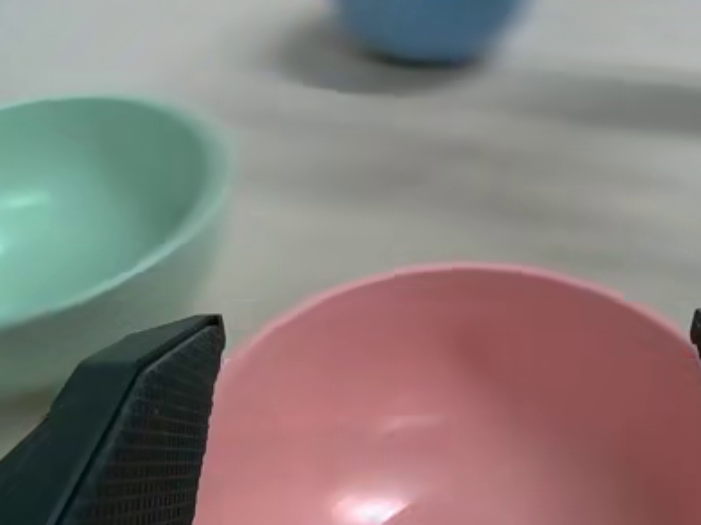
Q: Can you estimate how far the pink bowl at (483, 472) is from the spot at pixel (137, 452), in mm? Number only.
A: 148
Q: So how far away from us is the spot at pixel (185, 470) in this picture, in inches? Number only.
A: 3.4
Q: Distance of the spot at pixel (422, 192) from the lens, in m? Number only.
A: 0.323
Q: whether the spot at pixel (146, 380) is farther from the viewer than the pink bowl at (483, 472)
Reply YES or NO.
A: NO
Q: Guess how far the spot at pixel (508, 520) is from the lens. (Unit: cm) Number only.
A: 19.1
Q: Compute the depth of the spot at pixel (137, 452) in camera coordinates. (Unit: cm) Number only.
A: 7.1
